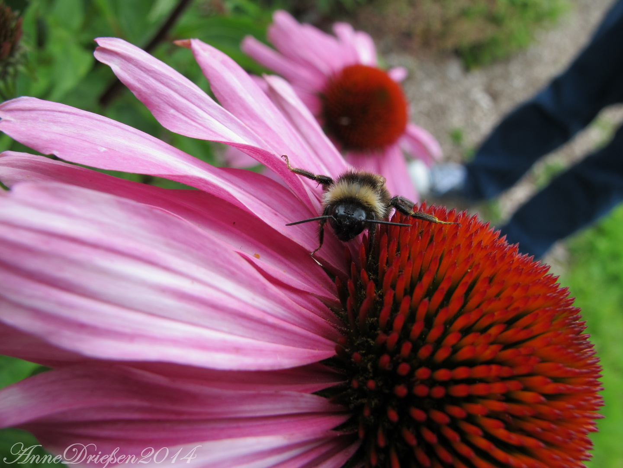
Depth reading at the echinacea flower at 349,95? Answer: Approximately 192mm
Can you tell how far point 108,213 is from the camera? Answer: Approximately 72mm
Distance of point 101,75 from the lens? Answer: Approximately 168mm
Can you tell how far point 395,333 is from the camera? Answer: Approximately 92mm
